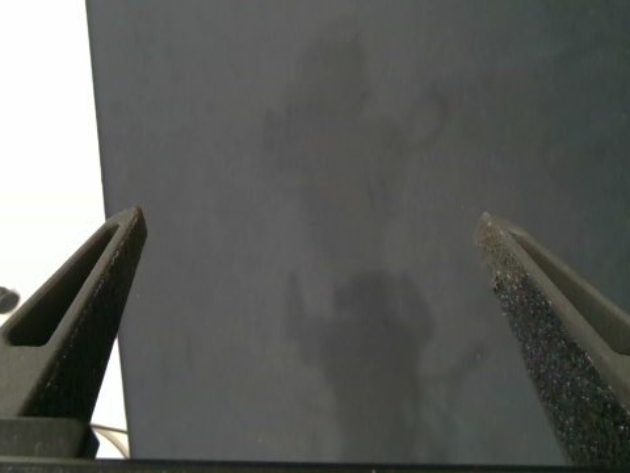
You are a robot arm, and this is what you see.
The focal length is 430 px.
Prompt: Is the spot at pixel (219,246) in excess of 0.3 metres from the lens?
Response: yes

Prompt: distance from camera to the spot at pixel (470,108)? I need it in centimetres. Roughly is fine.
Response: 41 centimetres

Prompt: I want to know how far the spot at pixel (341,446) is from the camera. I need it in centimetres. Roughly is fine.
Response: 41 centimetres

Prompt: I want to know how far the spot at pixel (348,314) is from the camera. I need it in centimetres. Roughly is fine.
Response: 41 centimetres

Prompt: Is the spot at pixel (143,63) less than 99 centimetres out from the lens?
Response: yes

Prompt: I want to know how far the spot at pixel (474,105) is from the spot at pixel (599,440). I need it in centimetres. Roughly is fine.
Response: 38 centimetres

